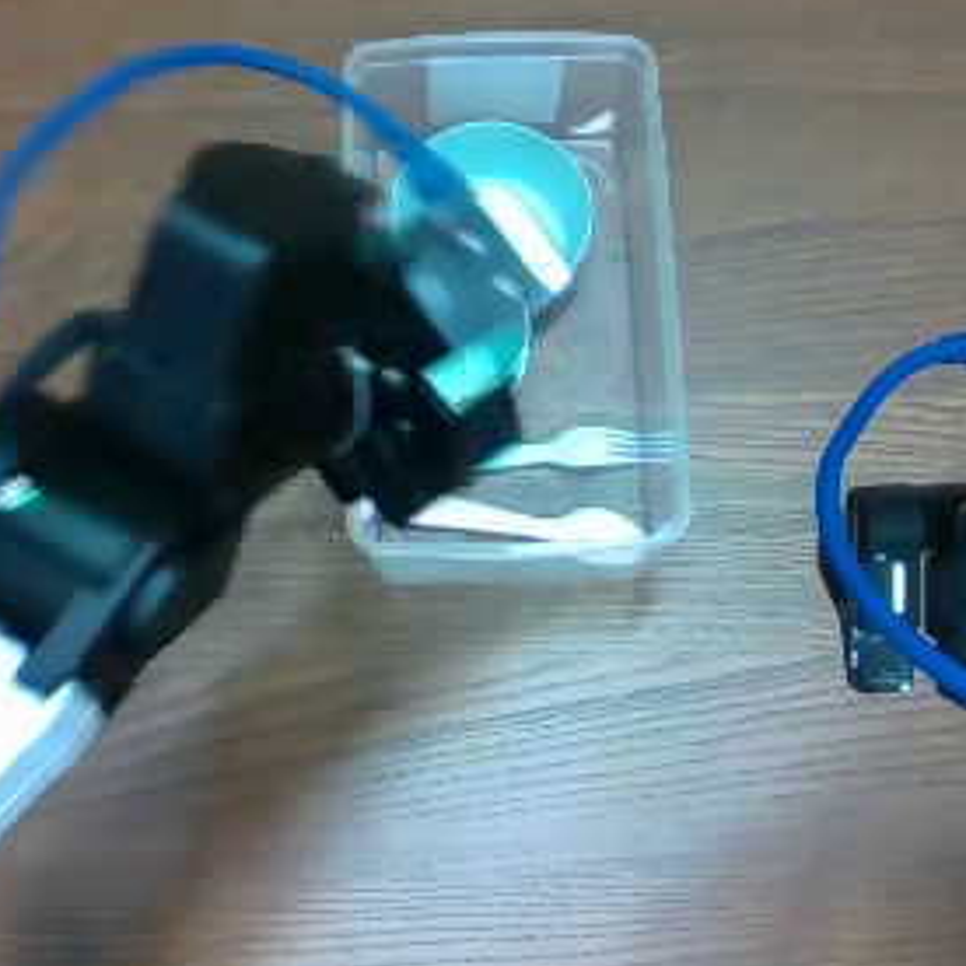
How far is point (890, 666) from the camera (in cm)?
51.0
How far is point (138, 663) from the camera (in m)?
0.474
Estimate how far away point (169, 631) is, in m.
0.464
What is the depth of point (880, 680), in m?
0.510
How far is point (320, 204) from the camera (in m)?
0.479
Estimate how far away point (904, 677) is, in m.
0.512
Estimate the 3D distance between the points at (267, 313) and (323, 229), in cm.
3.1
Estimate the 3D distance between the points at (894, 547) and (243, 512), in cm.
20.2
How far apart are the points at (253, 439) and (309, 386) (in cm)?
4.4
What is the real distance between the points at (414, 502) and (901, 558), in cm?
20.3
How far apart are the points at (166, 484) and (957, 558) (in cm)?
23.6
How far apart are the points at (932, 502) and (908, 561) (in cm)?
2.1
